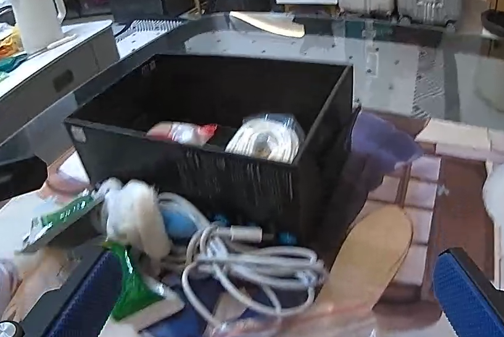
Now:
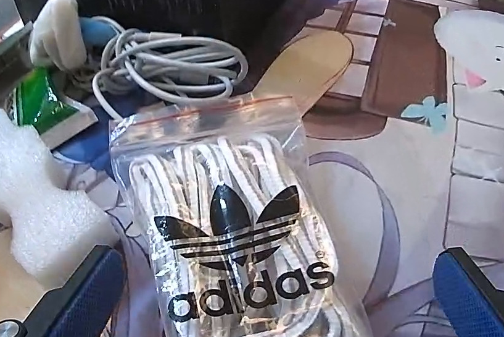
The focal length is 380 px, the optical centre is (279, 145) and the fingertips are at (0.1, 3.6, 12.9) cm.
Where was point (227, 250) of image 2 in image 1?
out of view
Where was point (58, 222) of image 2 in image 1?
out of view
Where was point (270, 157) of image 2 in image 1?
out of view
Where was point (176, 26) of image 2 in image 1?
[253, 219]
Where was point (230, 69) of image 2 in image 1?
[310, 272]
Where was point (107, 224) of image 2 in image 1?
out of view
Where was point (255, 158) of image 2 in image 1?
out of view
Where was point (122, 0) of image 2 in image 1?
[199, 189]
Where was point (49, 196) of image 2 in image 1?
out of view
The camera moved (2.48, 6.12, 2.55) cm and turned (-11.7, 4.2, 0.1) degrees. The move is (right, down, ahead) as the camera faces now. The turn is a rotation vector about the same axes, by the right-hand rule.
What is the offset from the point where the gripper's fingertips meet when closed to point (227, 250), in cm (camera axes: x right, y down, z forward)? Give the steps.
Match in image 1: out of view, so can't triangulate
Estimated depth ≈ 10.5 cm
Right of the camera = (x - centre x) × depth / focal length = (227 - 279) × 10.5 / 380 = -1.4 cm
Down from the camera = (y - centre y) × depth / focal length = (250 - 145) × 10.5 / 380 = 2.9 cm
From the fingertips = (right, down, depth) - fingertips = (-1.4, 2.9, 10.5) - (0.1, 3.6, 12.9) = (-1.5, -0.7, -2.4) cm
If I closed now, would that point be between the fingertips? maybe
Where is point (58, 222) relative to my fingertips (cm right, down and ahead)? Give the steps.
Match in image 1: out of view, so can't triangulate
Estimated depth ≈ 11.4 cm
Right of the camera ≈ -7.7 cm
Down from the camera ≈ 2.6 cm
From the fingertips = (right, down, depth) - fingertips = (-7.7, 2.6, 11.4) - (0.1, 3.6, 12.9) = (-7.8, -1.0, -1.5) cm
If I closed now, would that point be between the fingertips? no
